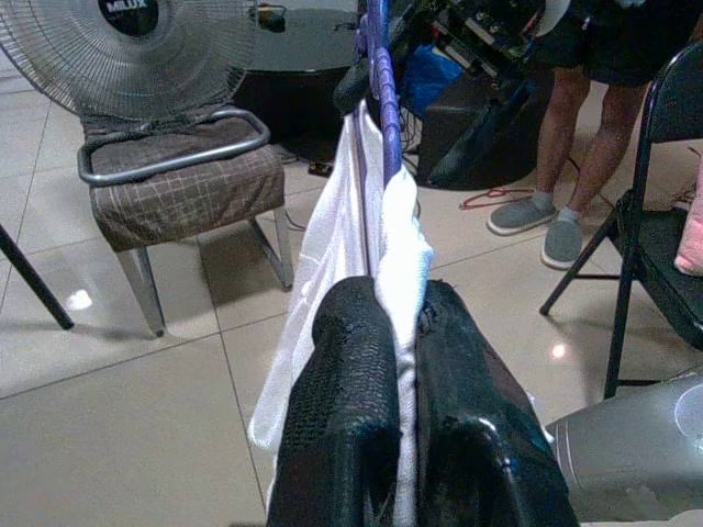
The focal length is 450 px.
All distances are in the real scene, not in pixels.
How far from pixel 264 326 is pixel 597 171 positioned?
41.31 inches

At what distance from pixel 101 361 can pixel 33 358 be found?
166mm

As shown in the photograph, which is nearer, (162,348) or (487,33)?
(487,33)

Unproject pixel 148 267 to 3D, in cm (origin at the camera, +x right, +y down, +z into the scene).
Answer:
(-60.2, 0.0, 130.1)

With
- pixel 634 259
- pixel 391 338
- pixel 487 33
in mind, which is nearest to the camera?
pixel 391 338

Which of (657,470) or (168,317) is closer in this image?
(657,470)

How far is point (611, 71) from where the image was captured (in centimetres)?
105.4

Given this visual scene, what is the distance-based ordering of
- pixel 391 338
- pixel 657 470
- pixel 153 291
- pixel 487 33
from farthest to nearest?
pixel 153 291
pixel 657 470
pixel 487 33
pixel 391 338

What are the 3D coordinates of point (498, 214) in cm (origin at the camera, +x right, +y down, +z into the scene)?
(47.8, -17.4, 146.3)

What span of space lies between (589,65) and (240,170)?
2.939 feet

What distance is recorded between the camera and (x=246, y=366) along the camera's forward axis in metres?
1.072

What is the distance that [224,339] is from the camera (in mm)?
1129

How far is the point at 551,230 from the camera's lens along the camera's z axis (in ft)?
4.515

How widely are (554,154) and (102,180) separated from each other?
122.9 cm

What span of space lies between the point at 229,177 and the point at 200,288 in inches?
16.29

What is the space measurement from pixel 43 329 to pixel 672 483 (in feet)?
4.313

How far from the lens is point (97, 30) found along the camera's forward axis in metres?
0.808

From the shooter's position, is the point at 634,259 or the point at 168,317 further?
the point at 168,317

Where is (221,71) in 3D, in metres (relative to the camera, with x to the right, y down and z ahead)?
(-0.286, -0.423, 0.952)

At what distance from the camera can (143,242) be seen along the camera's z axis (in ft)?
3.090

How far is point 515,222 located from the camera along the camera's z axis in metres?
1.449

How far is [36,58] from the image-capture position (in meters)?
0.799

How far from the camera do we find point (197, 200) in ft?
3.143
